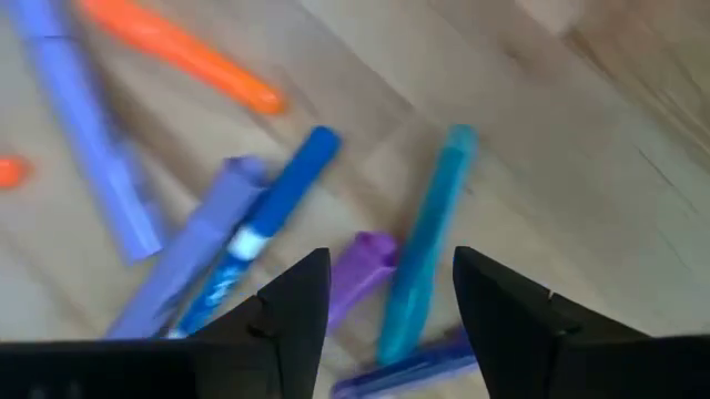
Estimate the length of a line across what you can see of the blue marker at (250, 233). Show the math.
Physical size ≈ 1.1 cm
Endpoints: (241, 226), (265, 244)
Size in pixels = √((265 - 241)² + (244 - 226)²) = 30 px
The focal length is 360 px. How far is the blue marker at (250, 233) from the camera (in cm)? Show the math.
Distance = focal length × physical size / size in pixels = 360 × 1.1 / 30 = 13.2 cm
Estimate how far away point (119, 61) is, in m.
0.150
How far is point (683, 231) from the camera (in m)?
0.110
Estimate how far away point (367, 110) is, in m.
0.128
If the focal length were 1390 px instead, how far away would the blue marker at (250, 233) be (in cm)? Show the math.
Distance = focal length × physical size / size in pixels = 1390 × 1.1 / 30 = 51.0 cm
